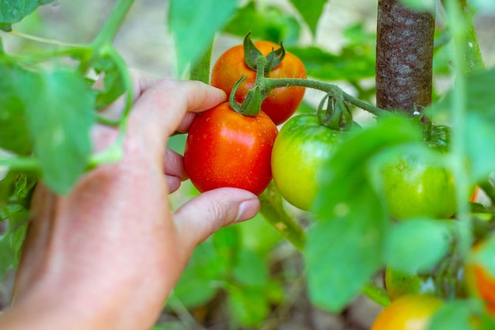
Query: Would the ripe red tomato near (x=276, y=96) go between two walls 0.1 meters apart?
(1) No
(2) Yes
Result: 2
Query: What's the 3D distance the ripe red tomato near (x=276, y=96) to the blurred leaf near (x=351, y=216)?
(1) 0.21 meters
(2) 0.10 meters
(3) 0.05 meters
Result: 1
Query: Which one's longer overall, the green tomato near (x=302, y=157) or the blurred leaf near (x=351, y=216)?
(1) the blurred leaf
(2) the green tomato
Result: 1
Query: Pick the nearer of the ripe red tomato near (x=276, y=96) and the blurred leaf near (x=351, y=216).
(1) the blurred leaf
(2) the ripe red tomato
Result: 1
